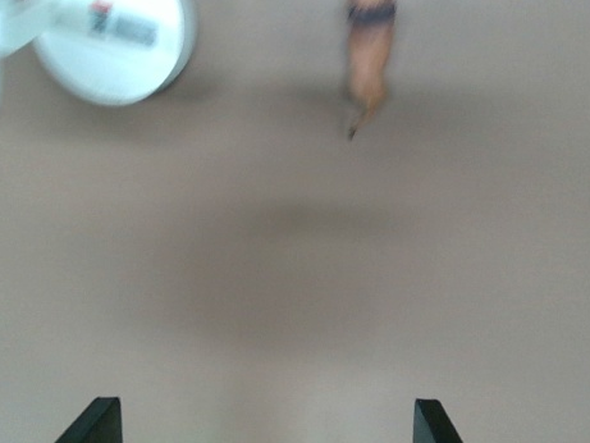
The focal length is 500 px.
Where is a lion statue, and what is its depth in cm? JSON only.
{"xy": [370, 33], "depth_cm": 34.1}
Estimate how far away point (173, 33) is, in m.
0.377
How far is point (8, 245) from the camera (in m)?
0.506
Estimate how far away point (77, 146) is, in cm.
45.3
